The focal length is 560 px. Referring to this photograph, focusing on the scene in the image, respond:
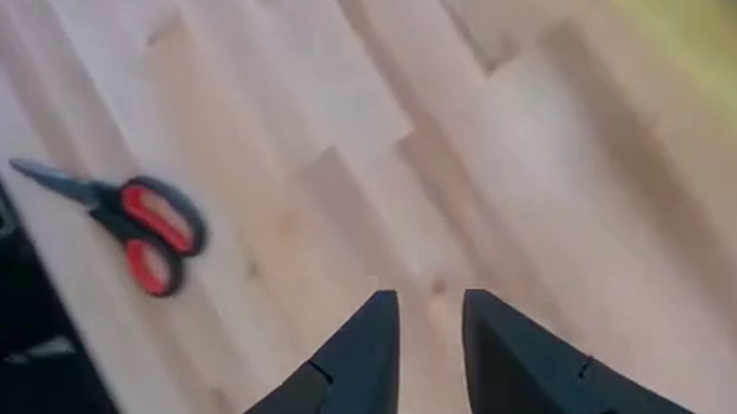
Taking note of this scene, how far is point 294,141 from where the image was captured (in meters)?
0.310

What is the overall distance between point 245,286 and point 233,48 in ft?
0.459

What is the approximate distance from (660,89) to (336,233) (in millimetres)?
171

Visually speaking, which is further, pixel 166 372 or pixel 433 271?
pixel 166 372

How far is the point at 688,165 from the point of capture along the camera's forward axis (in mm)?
220

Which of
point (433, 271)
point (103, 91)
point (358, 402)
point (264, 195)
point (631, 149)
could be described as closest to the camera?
point (358, 402)

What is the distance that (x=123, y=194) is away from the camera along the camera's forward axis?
36.8 cm

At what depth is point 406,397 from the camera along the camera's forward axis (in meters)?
0.299

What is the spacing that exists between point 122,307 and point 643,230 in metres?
0.343

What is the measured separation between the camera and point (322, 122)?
0.300 m

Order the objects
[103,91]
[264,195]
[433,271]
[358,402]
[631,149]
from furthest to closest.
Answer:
[103,91] > [264,195] > [433,271] > [631,149] > [358,402]

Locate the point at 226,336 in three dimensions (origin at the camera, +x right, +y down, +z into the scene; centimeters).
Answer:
(-9.0, 8.2, 35.6)

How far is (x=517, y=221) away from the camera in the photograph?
0.257m

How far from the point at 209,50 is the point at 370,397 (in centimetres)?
30.2

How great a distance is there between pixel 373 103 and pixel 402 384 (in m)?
0.149

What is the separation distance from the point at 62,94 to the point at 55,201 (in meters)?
0.079

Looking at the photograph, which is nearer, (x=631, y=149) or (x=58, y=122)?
(x=631, y=149)

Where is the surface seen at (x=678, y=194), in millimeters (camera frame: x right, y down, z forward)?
(127, -5, 223)

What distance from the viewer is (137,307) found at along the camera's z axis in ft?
1.286

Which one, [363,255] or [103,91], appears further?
[103,91]

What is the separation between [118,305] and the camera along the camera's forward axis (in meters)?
0.402

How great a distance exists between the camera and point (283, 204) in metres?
0.320

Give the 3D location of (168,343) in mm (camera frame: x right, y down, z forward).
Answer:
(-137, 93, 383)
